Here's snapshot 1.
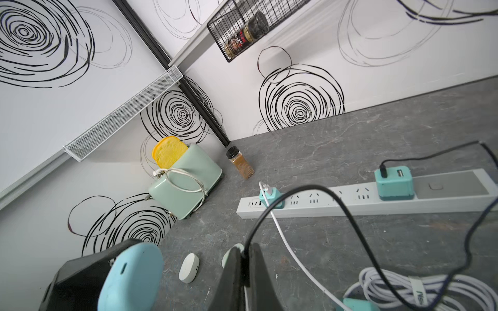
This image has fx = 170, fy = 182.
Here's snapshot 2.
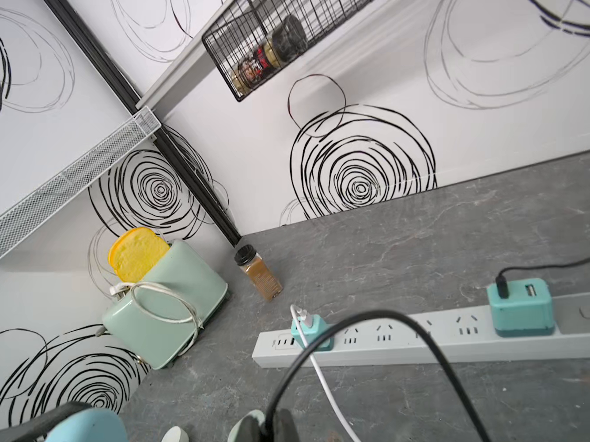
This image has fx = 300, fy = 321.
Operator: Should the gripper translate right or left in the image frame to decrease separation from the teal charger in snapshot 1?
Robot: right
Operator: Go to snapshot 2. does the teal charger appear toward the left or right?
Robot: right
